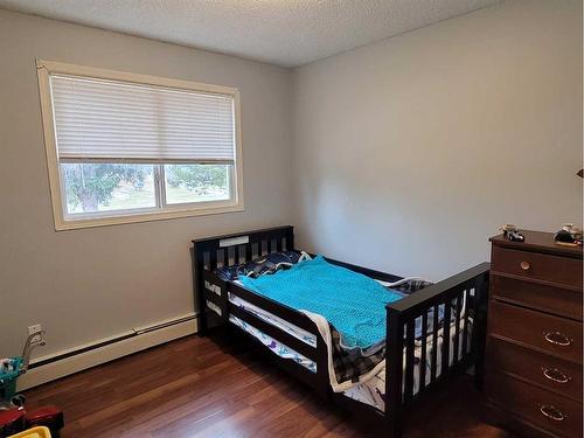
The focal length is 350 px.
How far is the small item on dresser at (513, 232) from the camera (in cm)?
170.3
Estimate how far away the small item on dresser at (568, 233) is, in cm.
156.7
